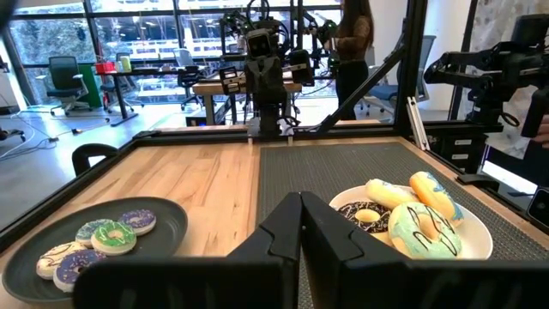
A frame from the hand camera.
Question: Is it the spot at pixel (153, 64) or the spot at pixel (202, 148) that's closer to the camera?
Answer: the spot at pixel (202, 148)

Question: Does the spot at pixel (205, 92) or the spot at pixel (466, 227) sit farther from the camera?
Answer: the spot at pixel (205, 92)

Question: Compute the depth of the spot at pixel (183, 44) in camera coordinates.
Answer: about 392 cm

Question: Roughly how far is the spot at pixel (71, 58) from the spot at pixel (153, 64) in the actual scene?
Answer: about 123 cm

